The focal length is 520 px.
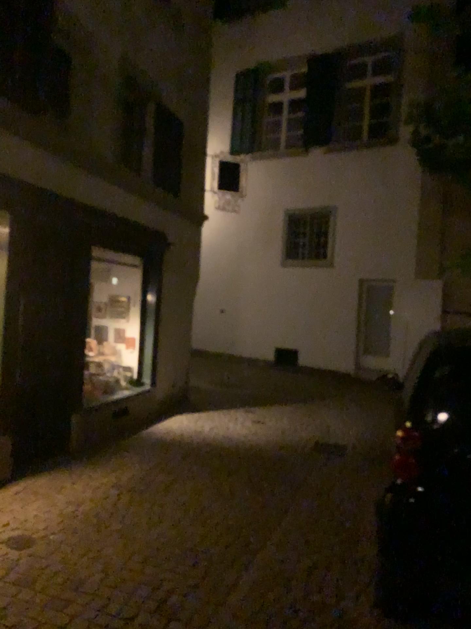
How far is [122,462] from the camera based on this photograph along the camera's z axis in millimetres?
4906

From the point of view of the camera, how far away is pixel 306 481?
482cm

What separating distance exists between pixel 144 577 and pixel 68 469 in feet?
6.03

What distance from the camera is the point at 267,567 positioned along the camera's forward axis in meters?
3.24

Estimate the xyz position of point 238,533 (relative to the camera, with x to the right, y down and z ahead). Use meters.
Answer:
(0.02, 1.60, 3.68)

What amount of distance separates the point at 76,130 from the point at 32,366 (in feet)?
7.13

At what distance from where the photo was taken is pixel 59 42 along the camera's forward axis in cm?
436

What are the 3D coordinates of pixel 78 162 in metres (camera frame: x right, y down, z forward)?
(-1.45, -1.35, 4.80)

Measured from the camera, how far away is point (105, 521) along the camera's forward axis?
143 inches

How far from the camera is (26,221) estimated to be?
4297mm

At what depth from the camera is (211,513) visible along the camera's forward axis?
3.96m

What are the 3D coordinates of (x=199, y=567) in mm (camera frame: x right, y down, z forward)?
(-220, 1594, 3168)

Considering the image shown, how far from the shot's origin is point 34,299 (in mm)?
4500

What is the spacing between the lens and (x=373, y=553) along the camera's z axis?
351cm

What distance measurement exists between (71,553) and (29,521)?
0.54 meters
